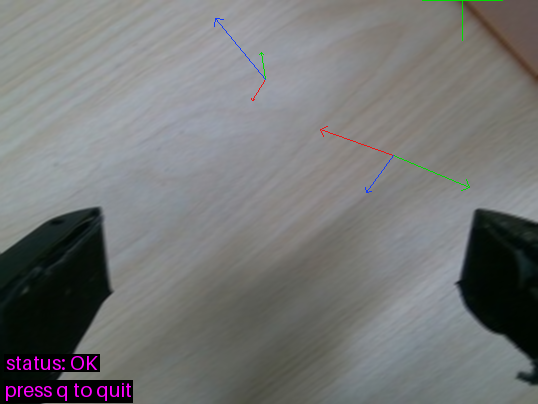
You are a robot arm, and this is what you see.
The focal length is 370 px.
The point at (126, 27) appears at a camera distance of 5.9 inches.
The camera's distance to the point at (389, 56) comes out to 5.8 inches.
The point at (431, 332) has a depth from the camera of 5.3 inches.
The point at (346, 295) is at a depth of 5.4 inches.
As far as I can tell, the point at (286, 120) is 5.7 inches from the camera.
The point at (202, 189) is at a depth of 5.5 inches.
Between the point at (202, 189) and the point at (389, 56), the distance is 3.6 inches.
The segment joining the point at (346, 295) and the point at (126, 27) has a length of 5.5 inches.
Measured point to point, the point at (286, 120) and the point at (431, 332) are 3.7 inches apart.
